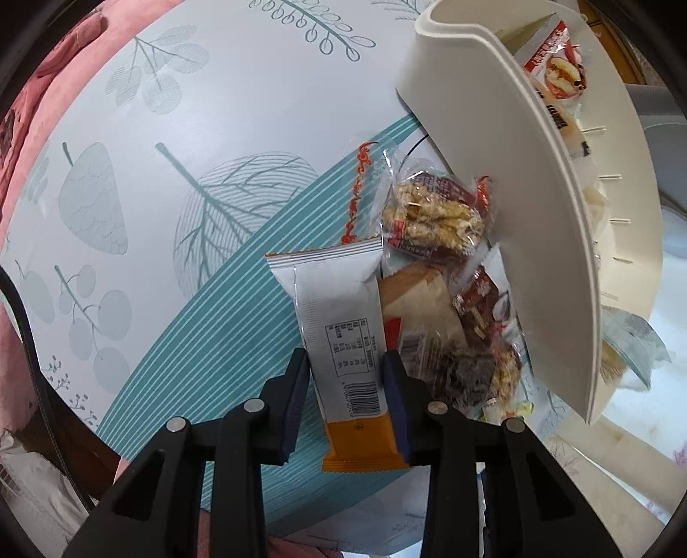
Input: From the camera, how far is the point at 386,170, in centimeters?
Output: Around 13.6 centimeters.
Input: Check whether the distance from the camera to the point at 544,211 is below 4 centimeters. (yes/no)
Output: No.
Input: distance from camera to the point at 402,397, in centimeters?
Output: Around 8.1 centimeters.
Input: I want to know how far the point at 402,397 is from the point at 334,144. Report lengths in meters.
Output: Around 0.126 meters.
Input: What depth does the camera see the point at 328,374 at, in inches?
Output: Around 4.4 inches.
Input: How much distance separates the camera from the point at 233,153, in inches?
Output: Around 4.6 inches.
